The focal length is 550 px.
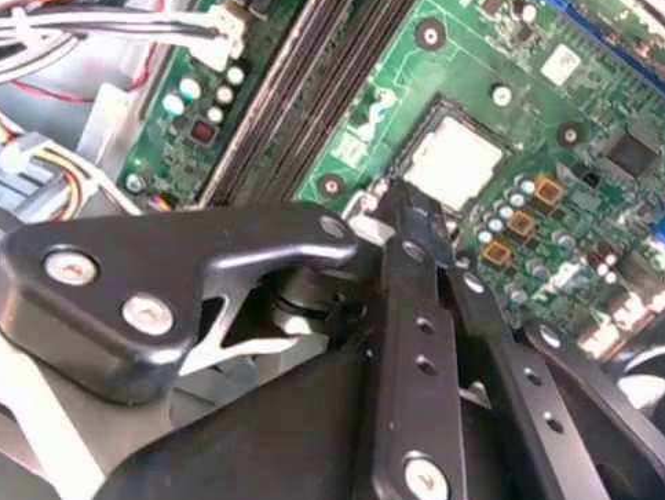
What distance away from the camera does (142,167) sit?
0.241 meters

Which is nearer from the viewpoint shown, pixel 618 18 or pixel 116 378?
pixel 116 378

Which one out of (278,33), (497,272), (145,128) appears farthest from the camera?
(497,272)

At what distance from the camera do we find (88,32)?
0.539 ft

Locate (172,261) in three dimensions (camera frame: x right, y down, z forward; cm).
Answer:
(-2.5, 0.2, 8.6)

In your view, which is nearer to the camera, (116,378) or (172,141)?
(116,378)

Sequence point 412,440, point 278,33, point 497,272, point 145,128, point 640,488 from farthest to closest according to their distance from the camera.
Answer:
point 497,272 → point 145,128 → point 278,33 → point 640,488 → point 412,440

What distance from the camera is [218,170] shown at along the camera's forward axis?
22.2 cm

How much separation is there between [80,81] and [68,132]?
0.079 feet

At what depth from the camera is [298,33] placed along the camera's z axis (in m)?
0.192

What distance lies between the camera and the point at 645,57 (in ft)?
0.584

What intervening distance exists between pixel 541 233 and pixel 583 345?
0.235 feet

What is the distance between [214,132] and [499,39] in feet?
0.393

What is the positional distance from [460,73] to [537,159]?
53 millimetres

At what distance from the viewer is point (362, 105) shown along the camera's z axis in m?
0.225

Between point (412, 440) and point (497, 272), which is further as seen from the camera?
point (497, 272)

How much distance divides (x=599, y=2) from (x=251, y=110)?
4.61 inches

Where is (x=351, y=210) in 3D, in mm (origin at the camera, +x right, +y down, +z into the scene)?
(9, -18, 246)

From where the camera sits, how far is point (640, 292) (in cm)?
23.9

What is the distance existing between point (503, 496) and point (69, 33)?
0.571 feet

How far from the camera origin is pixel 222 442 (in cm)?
6.5

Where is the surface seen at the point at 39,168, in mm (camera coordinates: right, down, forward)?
(-127, -35, 244)

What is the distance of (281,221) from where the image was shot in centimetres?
11.0
